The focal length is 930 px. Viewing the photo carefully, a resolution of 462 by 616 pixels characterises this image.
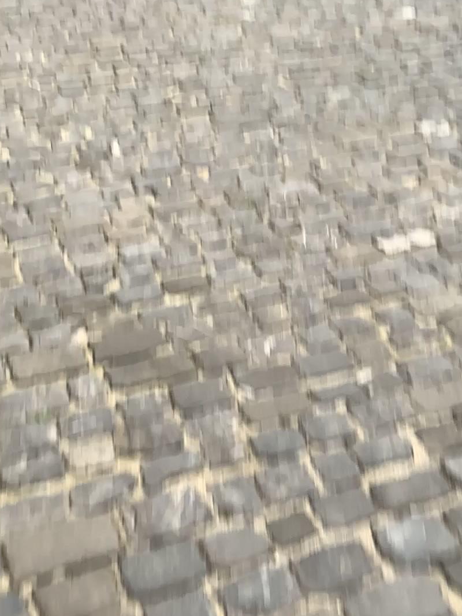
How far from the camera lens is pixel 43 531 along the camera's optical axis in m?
1.90

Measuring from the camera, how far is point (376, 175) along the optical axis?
3.53 m

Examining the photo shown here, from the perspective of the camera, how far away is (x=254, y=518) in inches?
75.8

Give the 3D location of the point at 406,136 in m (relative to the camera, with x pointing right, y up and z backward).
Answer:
(0.75, 0.73, -3.91)

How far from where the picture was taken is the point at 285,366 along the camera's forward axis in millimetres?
2398

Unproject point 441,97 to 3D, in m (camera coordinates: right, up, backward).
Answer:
(1.01, 1.01, -4.38)

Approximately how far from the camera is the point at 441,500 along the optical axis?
1953mm

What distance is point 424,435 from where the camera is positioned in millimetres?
2141

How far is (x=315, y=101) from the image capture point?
14.2ft

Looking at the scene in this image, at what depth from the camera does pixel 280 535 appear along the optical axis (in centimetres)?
189

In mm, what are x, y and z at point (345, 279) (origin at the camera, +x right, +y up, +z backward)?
(351, 86, -2812)

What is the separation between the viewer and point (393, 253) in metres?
2.96
